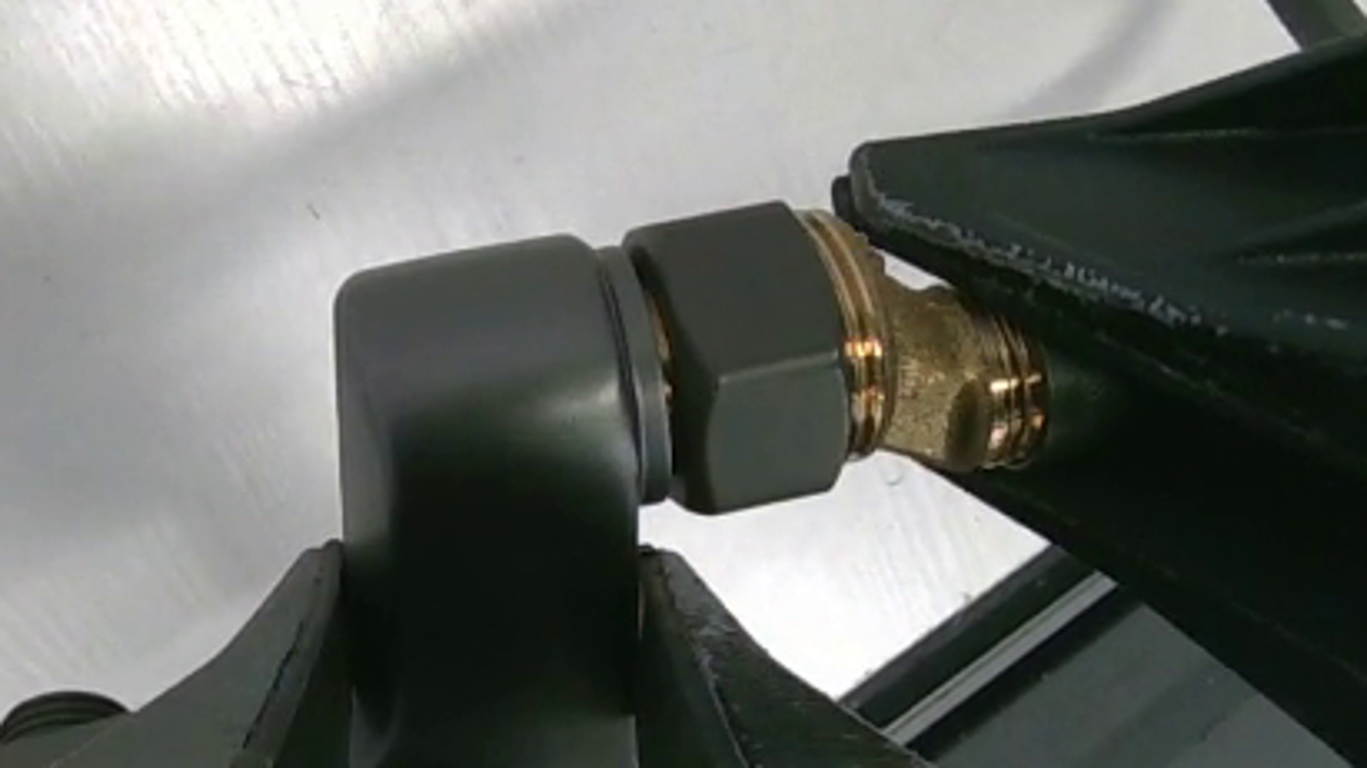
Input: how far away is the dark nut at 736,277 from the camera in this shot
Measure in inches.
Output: Approximately 5.1 inches.
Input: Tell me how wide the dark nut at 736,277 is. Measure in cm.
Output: Approximately 1.7 centimetres.
